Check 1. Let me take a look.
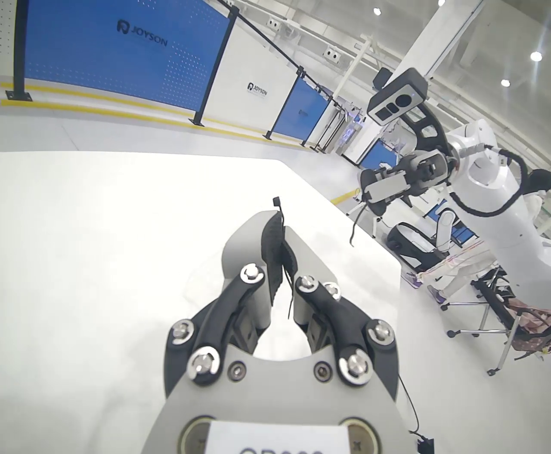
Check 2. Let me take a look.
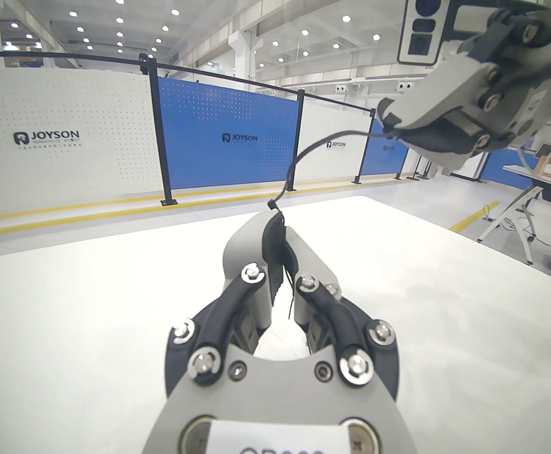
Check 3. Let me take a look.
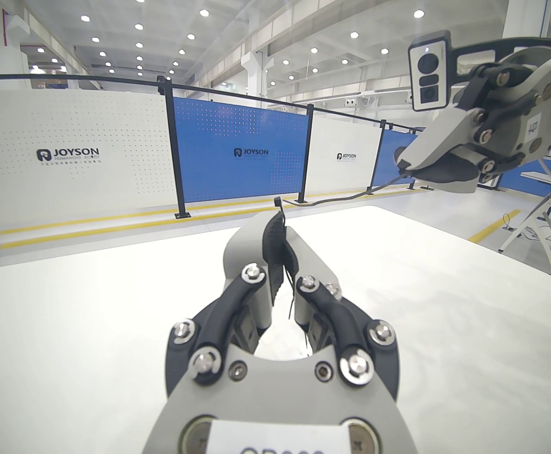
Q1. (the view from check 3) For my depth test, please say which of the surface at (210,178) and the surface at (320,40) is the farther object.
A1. The surface at (320,40).

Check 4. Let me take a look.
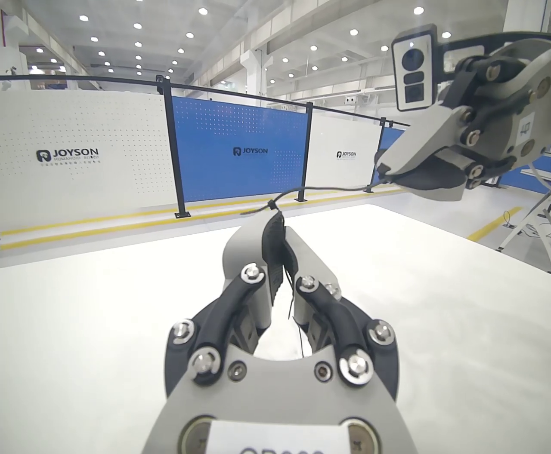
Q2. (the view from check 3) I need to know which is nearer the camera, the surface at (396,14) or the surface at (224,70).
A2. The surface at (396,14).

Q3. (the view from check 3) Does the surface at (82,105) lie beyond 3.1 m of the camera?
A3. No.

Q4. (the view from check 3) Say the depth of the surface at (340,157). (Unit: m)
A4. 2.83 m.

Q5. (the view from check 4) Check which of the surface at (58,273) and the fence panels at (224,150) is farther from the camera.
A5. The fence panels at (224,150).

